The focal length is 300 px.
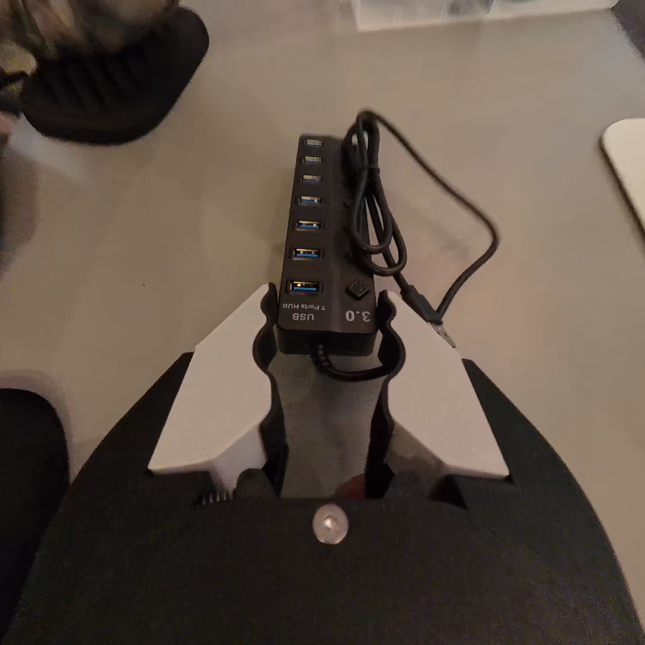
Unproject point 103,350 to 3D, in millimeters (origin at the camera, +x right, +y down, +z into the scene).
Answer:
(-138, 18, 192)

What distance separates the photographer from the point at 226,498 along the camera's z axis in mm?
68

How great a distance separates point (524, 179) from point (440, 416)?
0.239 meters

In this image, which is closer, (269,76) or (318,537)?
(318,537)

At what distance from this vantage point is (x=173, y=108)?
271mm

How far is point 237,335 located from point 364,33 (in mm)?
366

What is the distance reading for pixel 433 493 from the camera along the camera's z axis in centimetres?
6.6

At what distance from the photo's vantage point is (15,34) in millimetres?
234

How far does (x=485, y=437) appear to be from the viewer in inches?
2.66

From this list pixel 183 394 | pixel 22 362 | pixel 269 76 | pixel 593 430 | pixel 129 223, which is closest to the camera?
pixel 183 394

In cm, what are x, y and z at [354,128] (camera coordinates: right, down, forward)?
(2.1, -12.3, 18.7)

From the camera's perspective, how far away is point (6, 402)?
169 millimetres

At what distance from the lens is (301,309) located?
13.3cm

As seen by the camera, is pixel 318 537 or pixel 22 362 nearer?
pixel 318 537

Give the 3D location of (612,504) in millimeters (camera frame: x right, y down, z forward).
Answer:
(148, 93, 149)

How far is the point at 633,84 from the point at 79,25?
464mm

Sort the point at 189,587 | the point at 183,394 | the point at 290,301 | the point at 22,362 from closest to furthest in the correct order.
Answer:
the point at 189,587 < the point at 183,394 < the point at 290,301 < the point at 22,362

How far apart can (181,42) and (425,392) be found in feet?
1.263

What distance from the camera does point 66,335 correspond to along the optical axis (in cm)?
19.7

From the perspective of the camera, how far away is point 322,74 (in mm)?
279

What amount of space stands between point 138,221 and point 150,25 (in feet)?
0.550

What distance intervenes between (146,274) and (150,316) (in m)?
0.033

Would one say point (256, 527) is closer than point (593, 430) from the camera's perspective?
Yes
